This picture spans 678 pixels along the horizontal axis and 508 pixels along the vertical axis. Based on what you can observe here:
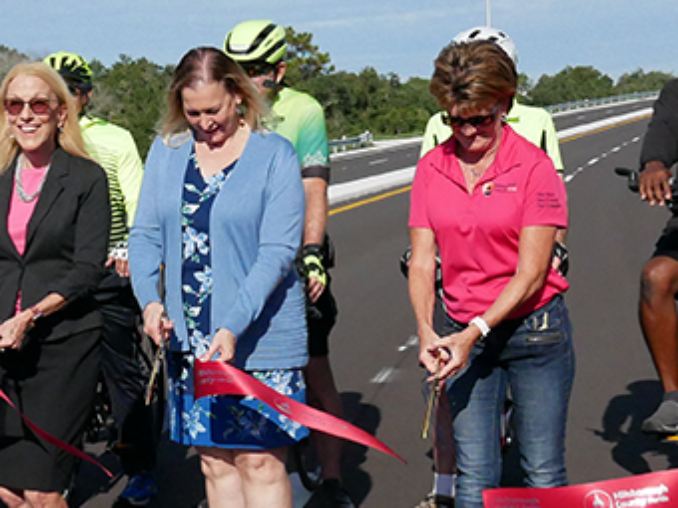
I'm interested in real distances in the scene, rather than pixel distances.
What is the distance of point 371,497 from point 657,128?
206 cm

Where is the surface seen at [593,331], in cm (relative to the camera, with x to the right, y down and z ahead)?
(199, 61, 1252)

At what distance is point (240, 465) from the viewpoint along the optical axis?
501 cm

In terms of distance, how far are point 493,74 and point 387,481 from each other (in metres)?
3.09

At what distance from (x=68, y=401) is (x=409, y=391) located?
492 centimetres

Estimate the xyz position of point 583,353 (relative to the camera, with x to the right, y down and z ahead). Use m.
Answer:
(1.72, 0.71, 11.28)

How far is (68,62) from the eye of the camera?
271 inches

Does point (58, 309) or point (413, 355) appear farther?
point (413, 355)

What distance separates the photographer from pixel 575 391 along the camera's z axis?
975cm

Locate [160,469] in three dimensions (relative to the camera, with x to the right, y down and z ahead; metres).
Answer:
(-0.89, 1.08, 7.77)

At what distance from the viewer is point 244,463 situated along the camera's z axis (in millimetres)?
4992

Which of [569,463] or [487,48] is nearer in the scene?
[487,48]

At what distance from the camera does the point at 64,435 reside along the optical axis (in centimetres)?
517

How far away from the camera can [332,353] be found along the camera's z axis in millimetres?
11666

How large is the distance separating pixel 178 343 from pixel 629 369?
6023 mm

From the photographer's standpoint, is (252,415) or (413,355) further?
(413,355)

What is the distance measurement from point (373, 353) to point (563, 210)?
679 cm

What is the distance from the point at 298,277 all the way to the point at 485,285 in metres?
0.59

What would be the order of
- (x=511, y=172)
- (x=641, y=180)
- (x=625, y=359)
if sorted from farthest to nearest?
(x=625, y=359) → (x=641, y=180) → (x=511, y=172)

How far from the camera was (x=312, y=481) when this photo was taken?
7.08 metres

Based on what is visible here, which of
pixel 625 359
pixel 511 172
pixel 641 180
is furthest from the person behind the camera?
pixel 625 359

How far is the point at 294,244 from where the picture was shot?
4.85 metres

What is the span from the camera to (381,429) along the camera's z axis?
8.70 metres
